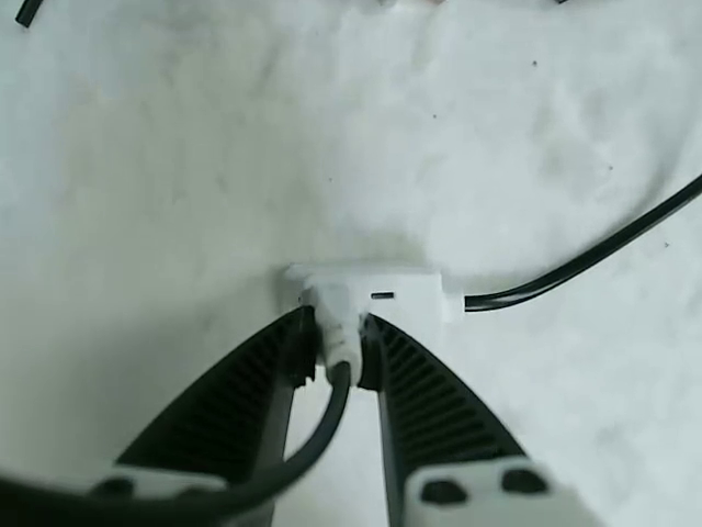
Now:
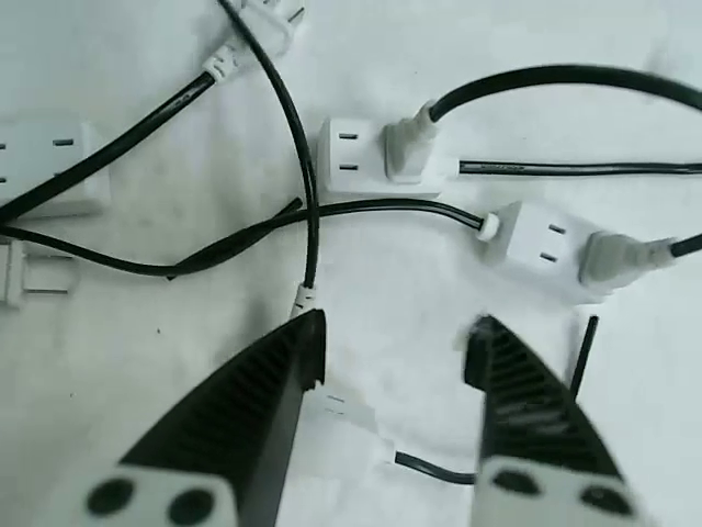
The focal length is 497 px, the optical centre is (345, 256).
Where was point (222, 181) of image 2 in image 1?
out of view
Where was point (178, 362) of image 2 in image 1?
[559, 114]
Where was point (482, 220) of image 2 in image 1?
out of view
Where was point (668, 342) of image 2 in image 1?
out of view
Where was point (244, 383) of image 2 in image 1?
on the gripper
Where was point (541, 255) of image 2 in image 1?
out of view
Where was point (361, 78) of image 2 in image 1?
out of view
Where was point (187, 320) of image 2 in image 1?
[580, 65]
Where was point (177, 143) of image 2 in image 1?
out of view
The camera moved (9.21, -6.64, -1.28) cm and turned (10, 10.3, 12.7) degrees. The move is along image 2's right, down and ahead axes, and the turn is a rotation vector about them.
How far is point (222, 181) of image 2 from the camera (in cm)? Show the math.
In image 1: out of view, so can't triangulate
Estimated depth ≈ 19.5 cm
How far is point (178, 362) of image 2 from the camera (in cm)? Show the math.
In image 1: (559, 114)
Lens distortion: small
Without the rotation = (559, 114) rotated by (-10, -10.3, -12.7) degrees = (431, 179)
Disparity in x = 431 - 178 = 253 px
Pixels from centre = 431 - 345 = 86 px
Depth = (focal length × move right - pixels from centre × move ahead) / disparity = (497 × 9.21 - 86 × (-1.28)) / 253 = (4577.37 - (-110.08)) / 253 = 4687.45 / 253 = 18.5 cm
